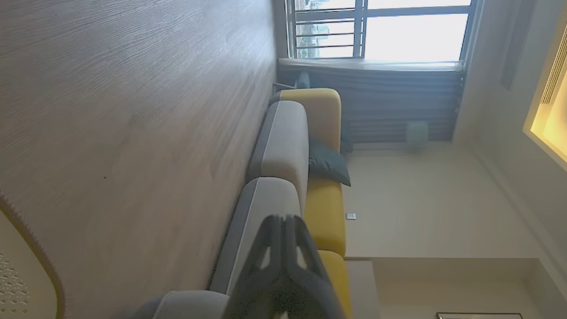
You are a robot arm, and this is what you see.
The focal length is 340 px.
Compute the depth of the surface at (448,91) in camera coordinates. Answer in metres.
3.979 metres.
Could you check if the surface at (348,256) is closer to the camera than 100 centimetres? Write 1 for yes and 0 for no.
0
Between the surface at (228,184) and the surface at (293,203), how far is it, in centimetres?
It comes to 35.7 centimetres.
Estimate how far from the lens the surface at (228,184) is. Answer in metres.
Roughly 1.753 metres.
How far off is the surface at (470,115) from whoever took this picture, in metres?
Looks like 4.127 metres.
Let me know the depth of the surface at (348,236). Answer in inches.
About 112.5 inches from the camera.
